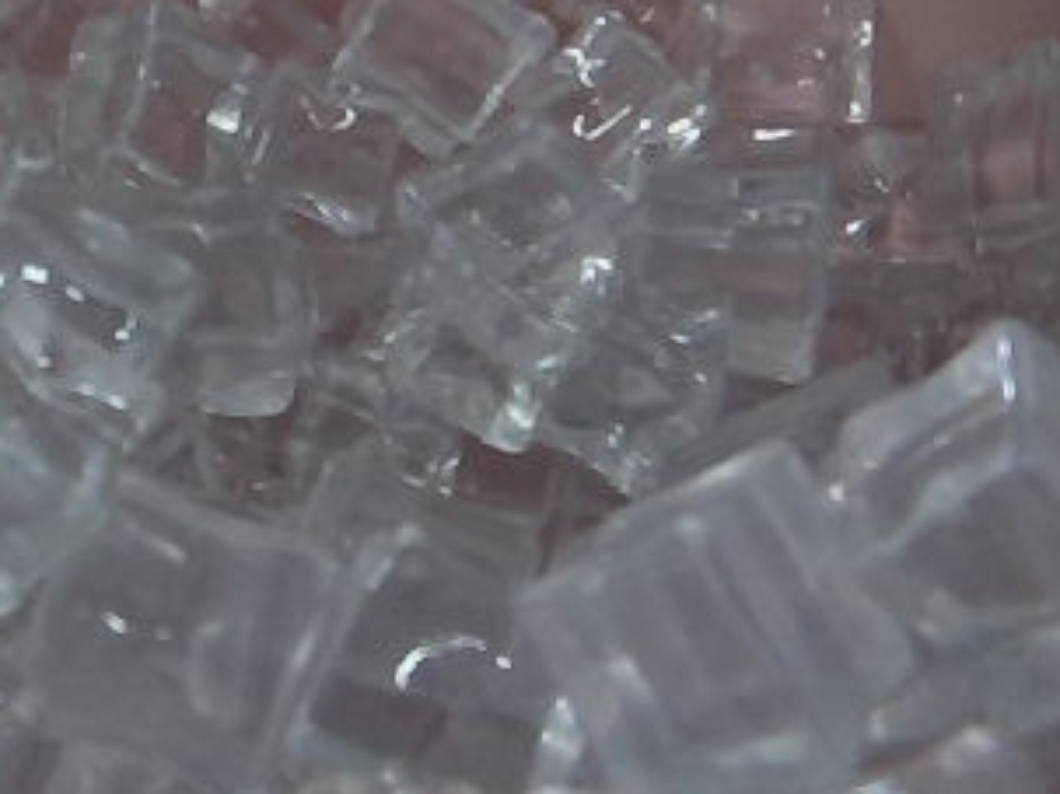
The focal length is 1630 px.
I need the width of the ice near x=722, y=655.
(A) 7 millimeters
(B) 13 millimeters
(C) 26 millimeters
C
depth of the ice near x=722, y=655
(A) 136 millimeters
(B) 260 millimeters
A
